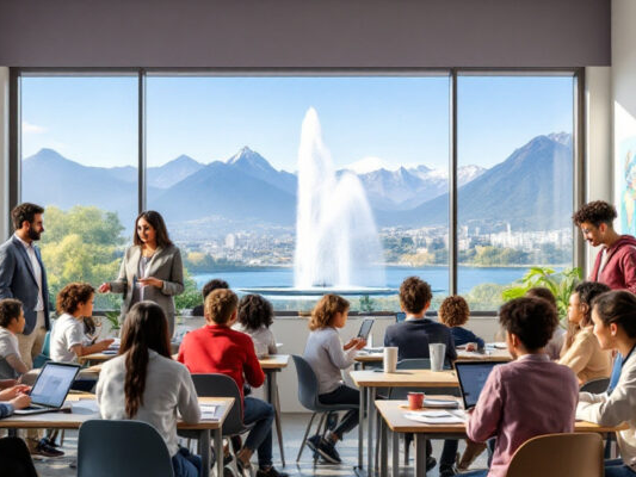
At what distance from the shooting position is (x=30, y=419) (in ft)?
12.1

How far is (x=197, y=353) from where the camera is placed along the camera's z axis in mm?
4863

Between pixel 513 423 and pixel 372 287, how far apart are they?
4.93 meters

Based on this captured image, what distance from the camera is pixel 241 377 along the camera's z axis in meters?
4.85

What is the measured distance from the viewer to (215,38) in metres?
7.56

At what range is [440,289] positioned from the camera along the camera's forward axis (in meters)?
8.08

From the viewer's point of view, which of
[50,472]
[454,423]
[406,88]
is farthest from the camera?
[406,88]

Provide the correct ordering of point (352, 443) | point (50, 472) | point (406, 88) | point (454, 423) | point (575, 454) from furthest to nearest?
1. point (406, 88)
2. point (352, 443)
3. point (50, 472)
4. point (454, 423)
5. point (575, 454)

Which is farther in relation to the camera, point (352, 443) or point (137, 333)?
point (352, 443)

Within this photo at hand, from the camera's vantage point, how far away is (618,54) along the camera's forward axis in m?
7.53

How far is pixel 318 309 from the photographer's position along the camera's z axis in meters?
5.79

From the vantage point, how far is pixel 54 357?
18.7 feet

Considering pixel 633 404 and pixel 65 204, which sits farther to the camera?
pixel 65 204

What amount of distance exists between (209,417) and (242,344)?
1054mm

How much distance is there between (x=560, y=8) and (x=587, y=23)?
0.25 metres

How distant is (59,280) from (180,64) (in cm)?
207

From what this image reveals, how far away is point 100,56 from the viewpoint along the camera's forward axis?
297 inches

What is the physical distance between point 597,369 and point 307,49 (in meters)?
3.85

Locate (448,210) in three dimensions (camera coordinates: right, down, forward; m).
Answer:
(1.12, -0.24, 8.08)

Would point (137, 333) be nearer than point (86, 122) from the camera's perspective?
Yes

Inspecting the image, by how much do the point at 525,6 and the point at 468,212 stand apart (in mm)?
1762

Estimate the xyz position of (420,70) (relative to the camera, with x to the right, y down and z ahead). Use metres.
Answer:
(0.86, -1.41, 7.90)

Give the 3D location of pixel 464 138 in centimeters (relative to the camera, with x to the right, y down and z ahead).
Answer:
(125, -85, 799)
